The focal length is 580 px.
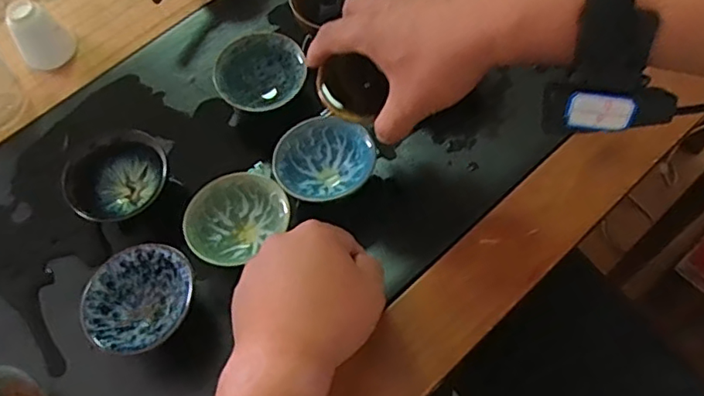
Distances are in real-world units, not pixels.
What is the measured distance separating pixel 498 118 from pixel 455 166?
6.4 cm

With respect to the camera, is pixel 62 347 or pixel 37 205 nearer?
pixel 62 347

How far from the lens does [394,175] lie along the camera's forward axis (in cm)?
51.4

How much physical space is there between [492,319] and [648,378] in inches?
8.46

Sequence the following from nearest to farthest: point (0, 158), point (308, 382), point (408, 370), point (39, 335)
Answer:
point (308, 382), point (408, 370), point (39, 335), point (0, 158)

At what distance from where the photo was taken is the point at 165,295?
46.6 centimetres

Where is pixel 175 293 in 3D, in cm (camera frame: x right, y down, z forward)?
(-14.0, 7.6, 46.2)

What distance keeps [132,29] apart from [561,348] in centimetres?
54.1

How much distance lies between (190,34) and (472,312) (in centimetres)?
40.3

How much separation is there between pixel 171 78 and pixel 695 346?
1028mm

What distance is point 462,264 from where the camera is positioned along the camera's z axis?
46.1 cm

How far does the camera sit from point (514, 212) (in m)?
0.475

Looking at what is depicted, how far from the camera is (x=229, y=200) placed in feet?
1.610

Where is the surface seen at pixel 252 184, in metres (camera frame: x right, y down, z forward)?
(-0.082, -0.011, 0.481)

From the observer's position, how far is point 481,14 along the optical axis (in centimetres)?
32.7

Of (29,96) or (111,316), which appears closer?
(111,316)

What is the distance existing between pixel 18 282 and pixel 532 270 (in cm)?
42.0

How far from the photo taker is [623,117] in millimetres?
337

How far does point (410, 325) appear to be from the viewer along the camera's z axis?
441 mm

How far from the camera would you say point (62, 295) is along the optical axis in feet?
1.581

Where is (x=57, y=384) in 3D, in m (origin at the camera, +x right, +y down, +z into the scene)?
(-0.225, 0.143, 0.445)

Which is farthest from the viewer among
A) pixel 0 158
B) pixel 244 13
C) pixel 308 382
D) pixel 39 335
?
pixel 244 13

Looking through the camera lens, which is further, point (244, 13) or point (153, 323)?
point (244, 13)
